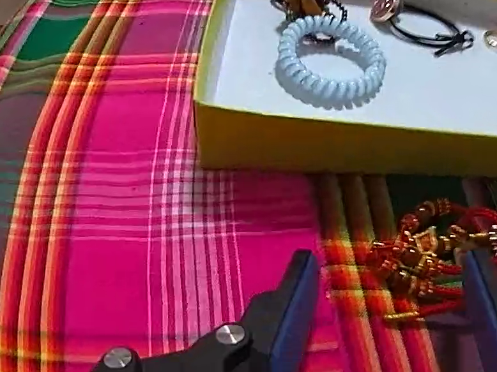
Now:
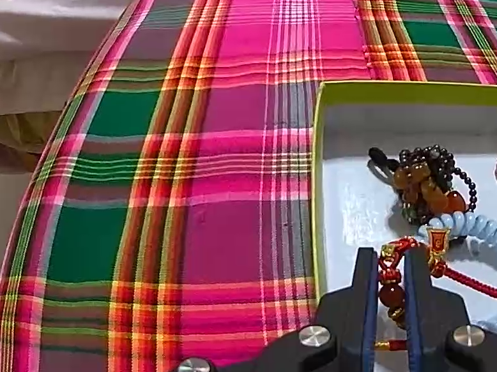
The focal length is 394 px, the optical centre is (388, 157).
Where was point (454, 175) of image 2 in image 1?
[331, 2]
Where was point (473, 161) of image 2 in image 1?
[355, 8]
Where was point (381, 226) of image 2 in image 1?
[270, 31]
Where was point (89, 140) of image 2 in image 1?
out of view
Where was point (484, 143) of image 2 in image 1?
[368, 1]
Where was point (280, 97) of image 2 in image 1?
out of view
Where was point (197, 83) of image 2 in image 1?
out of view
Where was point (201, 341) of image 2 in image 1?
[121, 84]
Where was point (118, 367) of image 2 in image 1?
[53, 103]
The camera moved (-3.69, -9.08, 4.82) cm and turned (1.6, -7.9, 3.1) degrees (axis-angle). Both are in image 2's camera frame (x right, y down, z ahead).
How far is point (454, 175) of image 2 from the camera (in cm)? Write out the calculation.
Same point in image 1: (331, 2)
Lens distortion: too large to triangulate
Depth by eye ≈ 17.3 cm
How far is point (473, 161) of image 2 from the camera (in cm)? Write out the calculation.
Same point in image 1: (355, 8)
Lens distortion: too large to triangulate
Depth by eye ≈ 19.6 cm
